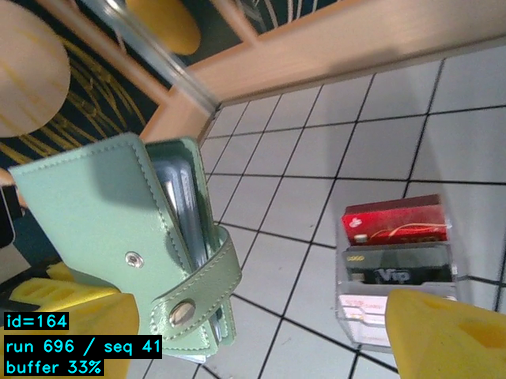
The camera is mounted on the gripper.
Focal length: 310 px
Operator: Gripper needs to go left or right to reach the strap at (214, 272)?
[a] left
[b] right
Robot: [a] left
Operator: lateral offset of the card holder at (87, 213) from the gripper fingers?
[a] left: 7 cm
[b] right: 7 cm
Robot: [a] left: 7 cm
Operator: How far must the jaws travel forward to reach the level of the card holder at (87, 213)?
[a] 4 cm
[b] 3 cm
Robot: [a] 4 cm
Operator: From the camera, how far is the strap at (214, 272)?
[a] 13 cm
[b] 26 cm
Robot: [a] 13 cm
